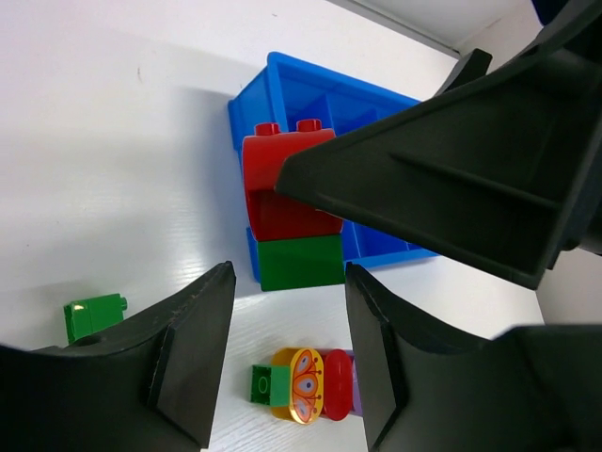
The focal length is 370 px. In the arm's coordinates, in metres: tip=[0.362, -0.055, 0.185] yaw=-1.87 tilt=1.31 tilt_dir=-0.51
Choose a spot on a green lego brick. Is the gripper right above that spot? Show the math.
Green lego brick: at (310, 261)
Where the gripper would land: (287, 272)
Error right in the picture ≈ -0.001 m
Error up in the picture ≈ 0.001 m
Picture right, in the arm's axes = (cos(yaw), sin(yaw)) = (cos(-1.87), sin(-1.87)) = (-0.295, -0.956)
Picture up, in the arm's axes = (-sin(yaw), cos(yaw)) = (0.956, -0.295)
Move = error right * picture right + error up * picture up = -0.001 * (-0.295, -0.956) + 0.001 * (0.956, -0.295) = (0.001, 0.001) m
Target = tip + move = (0.362, -0.055) + (0.001, 0.001) = (0.363, -0.054) m
Distance to move = sqrt(0.001^2 + 0.001^2) = 0.001 m
Lined up (within 0.02 m)? 0.001 < 0.02, so yes
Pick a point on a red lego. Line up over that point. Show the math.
Red lego: at (278, 217)
Where the gripper would land: (287, 272)
Error right in the picture ≈ -0.019 m
Error up in the picture ≈ 0.013 m
Picture right, in the arm's axes = (cos(yaw), sin(yaw)) = (cos(-1.87), sin(-1.87)) = (-0.295, -0.956)
Picture up, in the arm's axes = (-sin(yaw), cos(yaw)) = (0.956, -0.295)
Move = error right * picture right + error up * picture up = -0.019 * (-0.295, -0.956) + 0.013 * (0.956, -0.295) = (0.018, 0.014) m
Target = tip + move = (0.362, -0.055) + (0.018, 0.014) = (0.380, -0.041) m
Distance to move = sqrt(0.018^2 + 0.014^2) = 0.023 m
Already lined up (within 0.02 m)? 0.023 >= 0.02, so no
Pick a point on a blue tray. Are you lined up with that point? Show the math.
Blue tray: at (295, 89)
Where the gripper would land: (287, 272)
Error right in the picture ≈ 0.091 m
Error up in the picture ≈ 0.224 m
Picture right, in the arm's axes = (cos(yaw), sin(yaw)) = (cos(-1.87), sin(-1.87)) = (-0.295, -0.956)
Picture up, in the arm's axes = (-sin(yaw), cos(yaw)) = (0.956, -0.295)
Move = error right * picture right + error up * picture up = 0.091 * (-0.295, -0.956) + 0.224 * (0.956, -0.295) = (0.187, -0.153) m
Target = tip + move = (0.362, -0.055) + (0.187, -0.153) = (0.549, -0.208) m
Distance to move = sqrt(0.187^2 + (-0.153)^2) = 0.242 m
Lined up (within 0.02 m)? 0.242 >= 0.02, so no
